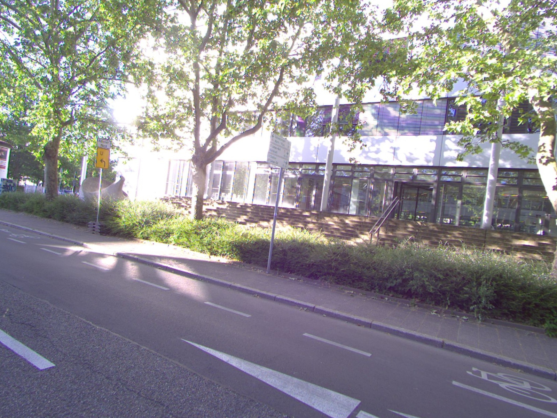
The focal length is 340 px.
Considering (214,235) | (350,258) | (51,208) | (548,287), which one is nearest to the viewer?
(548,287)

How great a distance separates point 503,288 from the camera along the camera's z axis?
6.80 metres

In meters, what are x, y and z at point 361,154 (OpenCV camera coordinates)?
(5.20, -3.23, 21.67)

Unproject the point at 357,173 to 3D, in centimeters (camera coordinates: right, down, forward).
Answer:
(518, -221, 2273)

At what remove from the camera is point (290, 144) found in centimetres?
937

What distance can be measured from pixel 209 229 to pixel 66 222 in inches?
308

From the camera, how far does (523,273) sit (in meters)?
7.12

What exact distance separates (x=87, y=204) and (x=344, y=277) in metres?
10.9

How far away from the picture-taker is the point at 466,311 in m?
7.12

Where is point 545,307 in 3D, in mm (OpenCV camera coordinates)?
(4933, 1751, 6423)

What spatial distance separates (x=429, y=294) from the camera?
24.6ft

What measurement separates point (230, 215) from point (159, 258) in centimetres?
975

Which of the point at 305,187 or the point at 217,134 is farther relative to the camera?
the point at 305,187

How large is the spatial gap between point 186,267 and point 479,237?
38.6 feet

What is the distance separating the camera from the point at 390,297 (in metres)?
7.74

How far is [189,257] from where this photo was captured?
33.8ft

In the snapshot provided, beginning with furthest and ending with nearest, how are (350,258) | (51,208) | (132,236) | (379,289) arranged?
(51,208) → (132,236) → (350,258) → (379,289)

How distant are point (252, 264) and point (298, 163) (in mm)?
15055

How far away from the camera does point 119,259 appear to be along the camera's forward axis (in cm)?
919

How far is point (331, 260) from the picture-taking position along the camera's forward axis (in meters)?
8.85

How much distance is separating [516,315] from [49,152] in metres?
19.2

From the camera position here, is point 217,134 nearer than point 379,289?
No

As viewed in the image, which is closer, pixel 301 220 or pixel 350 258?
pixel 350 258
